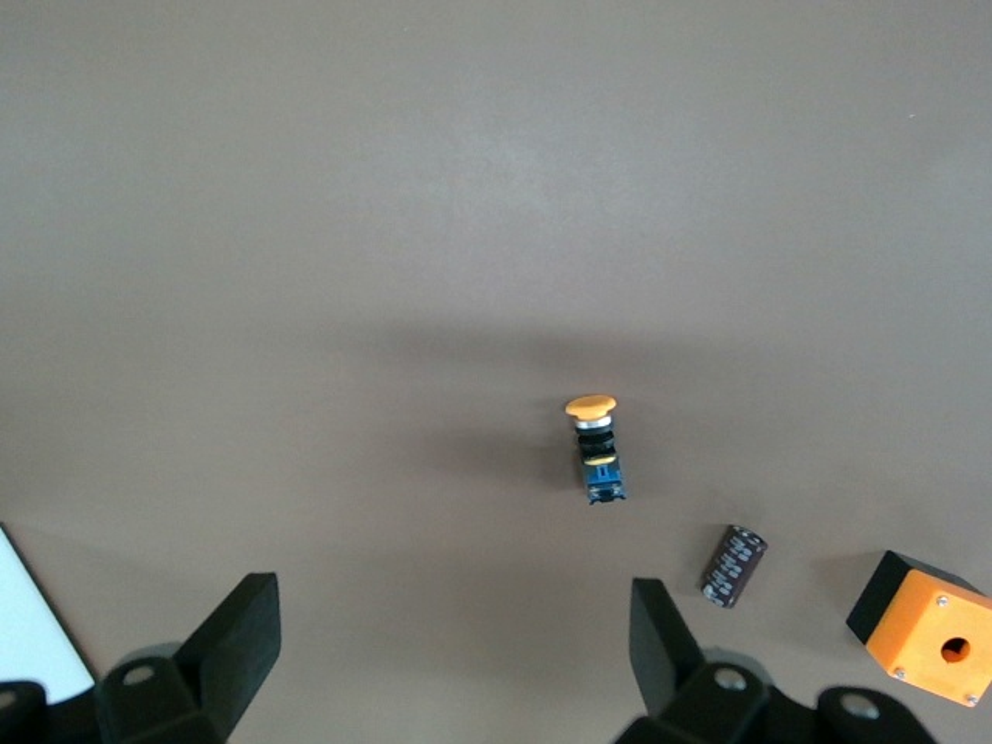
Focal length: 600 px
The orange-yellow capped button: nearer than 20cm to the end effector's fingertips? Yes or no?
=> no
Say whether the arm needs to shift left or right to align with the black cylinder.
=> right
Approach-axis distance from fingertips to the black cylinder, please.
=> approximately 29.8cm
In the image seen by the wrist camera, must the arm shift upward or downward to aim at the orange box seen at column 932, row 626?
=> down
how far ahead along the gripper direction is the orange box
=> approximately 25.6cm
